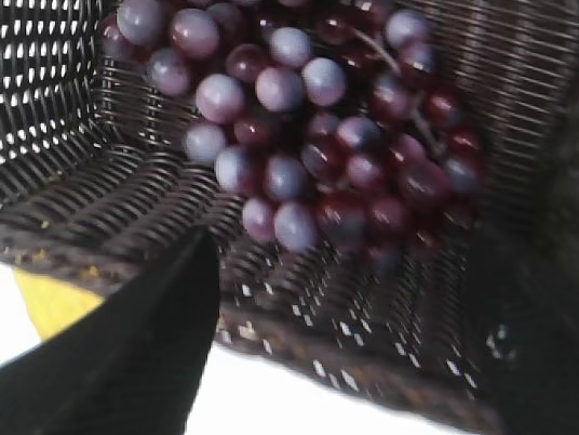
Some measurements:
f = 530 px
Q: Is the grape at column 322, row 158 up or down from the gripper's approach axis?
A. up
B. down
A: B
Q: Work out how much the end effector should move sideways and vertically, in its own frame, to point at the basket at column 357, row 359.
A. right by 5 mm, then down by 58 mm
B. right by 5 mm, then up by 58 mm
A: A
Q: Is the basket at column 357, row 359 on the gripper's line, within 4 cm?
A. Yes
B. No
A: B
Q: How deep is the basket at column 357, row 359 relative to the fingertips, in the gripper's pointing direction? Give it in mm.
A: 30 mm
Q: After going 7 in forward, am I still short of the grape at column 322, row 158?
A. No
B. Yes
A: A
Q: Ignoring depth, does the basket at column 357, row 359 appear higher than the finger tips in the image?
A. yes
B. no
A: B
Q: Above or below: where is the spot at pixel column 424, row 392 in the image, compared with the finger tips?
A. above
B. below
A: B
